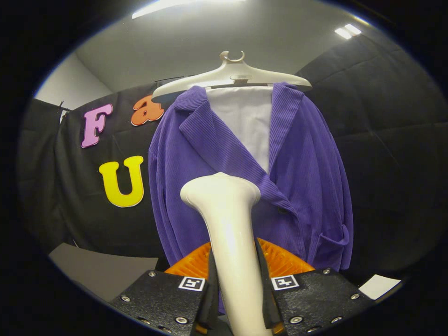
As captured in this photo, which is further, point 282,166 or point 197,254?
point 282,166

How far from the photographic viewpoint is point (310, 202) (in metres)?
0.203

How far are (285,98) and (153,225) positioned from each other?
0.867 meters

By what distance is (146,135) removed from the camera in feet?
2.623

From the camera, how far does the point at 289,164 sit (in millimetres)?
225

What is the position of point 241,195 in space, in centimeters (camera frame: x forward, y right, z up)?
(14.9, 1.7, -3.1)

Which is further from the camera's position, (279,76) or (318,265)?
(279,76)

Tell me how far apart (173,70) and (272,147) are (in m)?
1.736

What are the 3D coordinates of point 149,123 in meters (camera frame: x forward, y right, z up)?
(0.813, -0.450, 0.313)

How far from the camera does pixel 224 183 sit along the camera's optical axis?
160 mm

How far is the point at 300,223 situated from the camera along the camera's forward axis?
199 millimetres

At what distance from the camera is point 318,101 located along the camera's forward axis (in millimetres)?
639

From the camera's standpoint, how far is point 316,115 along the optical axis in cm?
23.1

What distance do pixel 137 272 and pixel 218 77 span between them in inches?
21.13

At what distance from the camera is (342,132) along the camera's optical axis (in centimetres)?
52.0

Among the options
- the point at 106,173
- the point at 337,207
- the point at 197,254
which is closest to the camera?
the point at 197,254

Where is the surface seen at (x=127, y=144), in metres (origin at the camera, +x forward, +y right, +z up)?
(0.767, -0.575, 0.161)

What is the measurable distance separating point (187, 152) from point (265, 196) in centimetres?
13.6

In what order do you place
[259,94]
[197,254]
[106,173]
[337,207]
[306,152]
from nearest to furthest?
[197,254] < [337,207] < [306,152] < [259,94] < [106,173]

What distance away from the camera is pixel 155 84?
2.791 feet

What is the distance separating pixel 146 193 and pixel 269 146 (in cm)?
75.4

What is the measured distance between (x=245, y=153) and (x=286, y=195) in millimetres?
96
